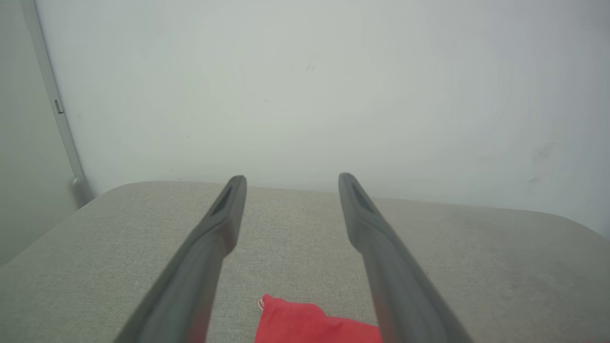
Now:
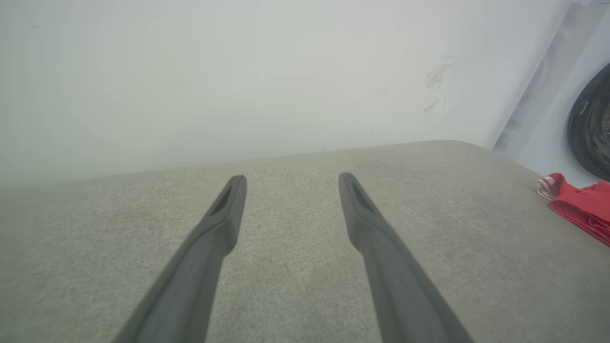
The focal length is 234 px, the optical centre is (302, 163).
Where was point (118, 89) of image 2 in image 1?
[296, 138]
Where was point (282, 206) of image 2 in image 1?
[399, 230]
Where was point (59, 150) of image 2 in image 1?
[253, 168]
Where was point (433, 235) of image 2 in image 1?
[505, 272]
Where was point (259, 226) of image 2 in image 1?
hidden
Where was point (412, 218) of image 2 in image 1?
[491, 259]
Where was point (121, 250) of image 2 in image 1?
[318, 229]
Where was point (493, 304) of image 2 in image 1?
[537, 319]
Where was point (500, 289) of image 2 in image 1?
[547, 314]
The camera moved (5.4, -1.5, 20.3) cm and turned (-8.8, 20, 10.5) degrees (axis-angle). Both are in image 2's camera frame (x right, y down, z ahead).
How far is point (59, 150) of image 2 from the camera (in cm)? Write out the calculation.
In image 1: (253, 168)
Lens distortion: too large to triangulate
Depth by eye ≈ 39.4 cm
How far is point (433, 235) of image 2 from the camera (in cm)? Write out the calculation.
In image 1: (505, 272)
Lens distortion: too large to triangulate
Depth by eye ≈ 24.0 cm
